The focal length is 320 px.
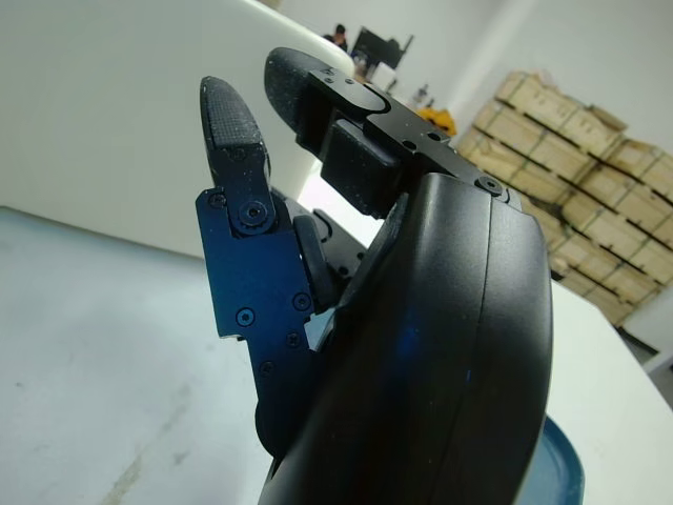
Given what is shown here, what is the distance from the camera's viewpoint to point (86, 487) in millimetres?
159

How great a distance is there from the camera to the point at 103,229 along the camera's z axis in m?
0.277

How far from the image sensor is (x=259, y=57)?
21.2 cm

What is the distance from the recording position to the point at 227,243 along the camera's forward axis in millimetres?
75

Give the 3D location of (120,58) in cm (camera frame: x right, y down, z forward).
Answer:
(-13.4, -12.4, 20.5)

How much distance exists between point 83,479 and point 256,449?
0.095 meters

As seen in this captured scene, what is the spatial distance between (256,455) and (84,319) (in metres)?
0.153

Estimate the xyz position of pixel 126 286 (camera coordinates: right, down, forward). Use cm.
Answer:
(-16.2, 3.2, 25.7)

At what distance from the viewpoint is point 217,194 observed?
78mm

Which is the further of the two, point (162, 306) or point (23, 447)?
point (162, 306)

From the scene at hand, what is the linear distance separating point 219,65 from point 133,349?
0.206m

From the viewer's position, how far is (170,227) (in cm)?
28.7

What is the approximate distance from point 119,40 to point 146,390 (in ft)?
0.745

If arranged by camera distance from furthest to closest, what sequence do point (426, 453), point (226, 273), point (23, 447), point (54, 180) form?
point (54, 180) → point (23, 447) → point (226, 273) → point (426, 453)

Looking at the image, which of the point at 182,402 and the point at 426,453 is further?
the point at 182,402

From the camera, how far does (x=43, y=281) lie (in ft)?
0.750

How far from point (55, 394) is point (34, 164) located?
0.170 m

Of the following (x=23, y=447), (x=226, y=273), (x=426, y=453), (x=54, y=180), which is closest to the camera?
(x=426, y=453)

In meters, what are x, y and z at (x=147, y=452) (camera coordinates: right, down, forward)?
(-0.104, 0.120, 0.183)

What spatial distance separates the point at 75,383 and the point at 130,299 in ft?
0.236

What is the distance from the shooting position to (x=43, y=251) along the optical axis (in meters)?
0.246

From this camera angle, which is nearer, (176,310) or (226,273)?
(226,273)

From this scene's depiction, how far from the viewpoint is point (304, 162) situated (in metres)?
0.263
